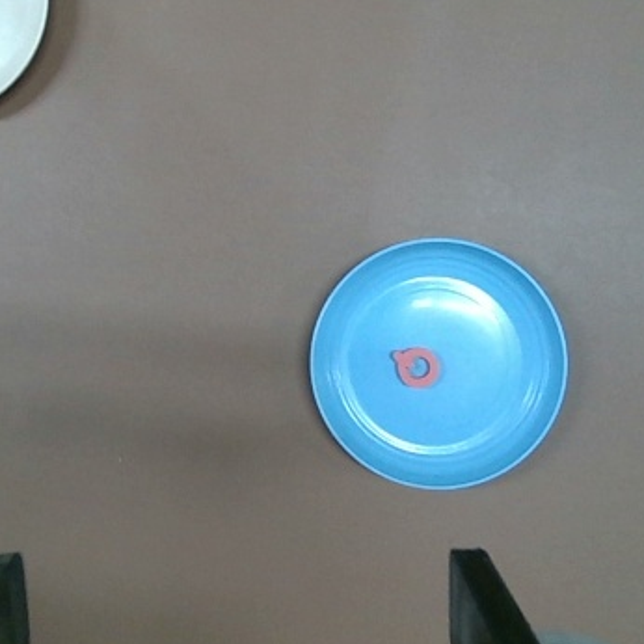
(1) Which way is the blue plate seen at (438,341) from the fingertips, left or right, and how far, in cm? Tell me briefly.
Solution: From here, 13.6 cm to the right.
(2) What forward distance along the gripper's axis separates the fingertips from the blue plate, in cm? Tell me briefly.
Solution: About 41.4 cm.
